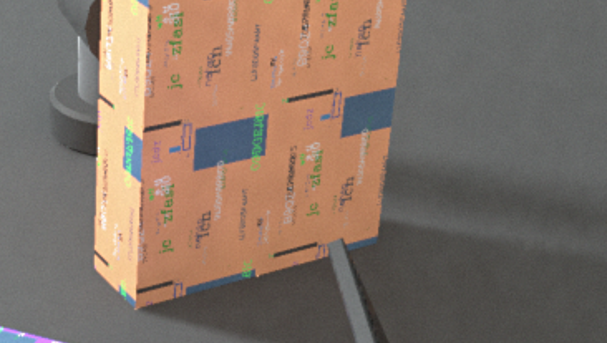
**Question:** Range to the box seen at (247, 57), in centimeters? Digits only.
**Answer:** 94.7

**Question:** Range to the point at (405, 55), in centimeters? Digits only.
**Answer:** 142.7

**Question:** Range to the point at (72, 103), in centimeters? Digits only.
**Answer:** 118.1

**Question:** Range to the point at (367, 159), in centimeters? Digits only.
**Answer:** 104.9

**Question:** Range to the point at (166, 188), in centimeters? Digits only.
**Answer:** 95.4

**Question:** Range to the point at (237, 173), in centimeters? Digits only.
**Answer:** 98.4

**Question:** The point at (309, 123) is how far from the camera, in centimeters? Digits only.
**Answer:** 100.3

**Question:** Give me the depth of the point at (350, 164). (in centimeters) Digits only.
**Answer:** 104.2

